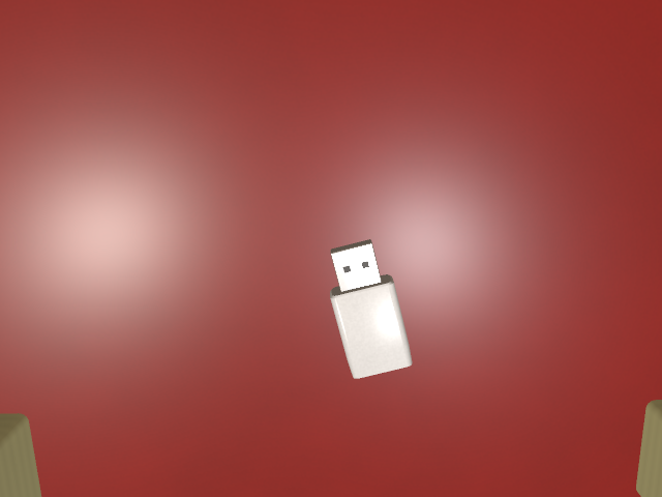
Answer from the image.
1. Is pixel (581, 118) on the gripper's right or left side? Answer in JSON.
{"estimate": "right"}
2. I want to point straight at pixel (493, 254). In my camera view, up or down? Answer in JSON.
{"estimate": "up"}
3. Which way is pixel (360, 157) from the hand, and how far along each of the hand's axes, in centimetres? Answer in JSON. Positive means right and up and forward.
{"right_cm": 0.7, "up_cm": 4.2, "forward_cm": 7.6}
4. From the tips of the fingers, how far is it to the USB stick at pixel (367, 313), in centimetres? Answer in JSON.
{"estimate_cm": 6.9}
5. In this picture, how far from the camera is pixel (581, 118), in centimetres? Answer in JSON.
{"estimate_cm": 15.7}
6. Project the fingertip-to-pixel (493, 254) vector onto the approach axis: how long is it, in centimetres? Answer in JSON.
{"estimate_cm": 7.7}
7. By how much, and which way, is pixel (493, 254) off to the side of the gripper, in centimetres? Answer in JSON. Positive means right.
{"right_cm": 4.7}
